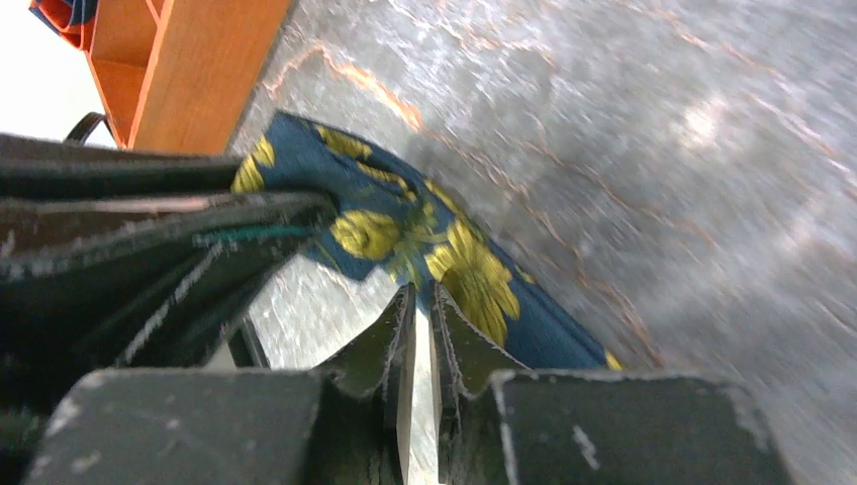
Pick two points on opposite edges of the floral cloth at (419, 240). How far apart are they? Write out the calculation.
Actual size ≈ 10.4 cm
Edges: (251, 154), (576, 321)
Size in the image = √((576 − 251)² + (321 − 154)²) = 365 px
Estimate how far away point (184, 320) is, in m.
0.115
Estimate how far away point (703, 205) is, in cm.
10.6
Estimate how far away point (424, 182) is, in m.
0.154
